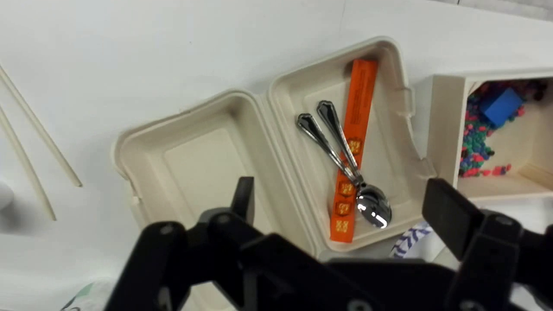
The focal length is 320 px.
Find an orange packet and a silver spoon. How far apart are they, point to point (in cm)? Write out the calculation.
Orange packet: pixel (365, 67), depth: about 34.4 cm
Silver spoon: pixel (373, 205), depth: about 38.7 cm
Gap across the image: about 15.8 cm
Depth gap = 38.7 - 34.4 = 4.3 cm
Total distance = sqrt(gap across the image^2 + depth gap^2) = sqrt(15.8^2 + 4.3^2) = 16.4 cm
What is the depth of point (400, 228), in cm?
39.7
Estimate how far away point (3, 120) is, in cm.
36.5
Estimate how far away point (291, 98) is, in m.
0.36
